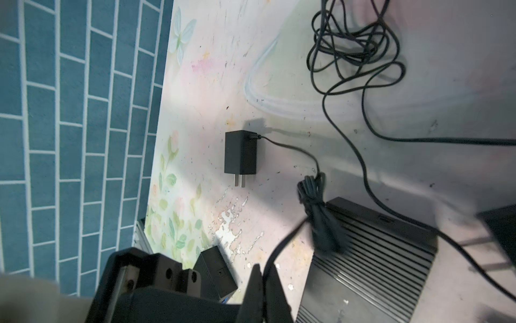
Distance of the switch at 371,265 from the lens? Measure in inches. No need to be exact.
Its depth is about 5in.
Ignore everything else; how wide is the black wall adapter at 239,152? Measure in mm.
I'd estimate 40mm.
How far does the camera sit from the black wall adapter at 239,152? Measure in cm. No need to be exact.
Close to 21cm.
